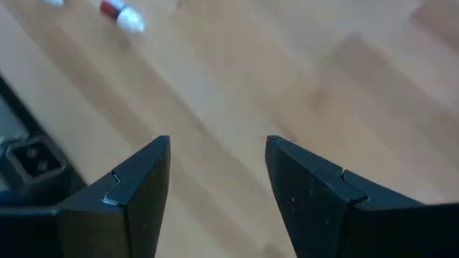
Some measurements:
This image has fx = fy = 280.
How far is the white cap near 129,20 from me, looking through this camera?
24.8 cm

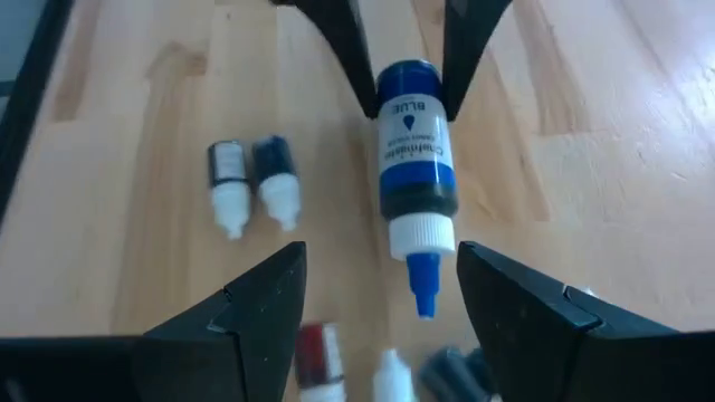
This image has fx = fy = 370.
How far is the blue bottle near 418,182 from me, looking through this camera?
13.6 cm

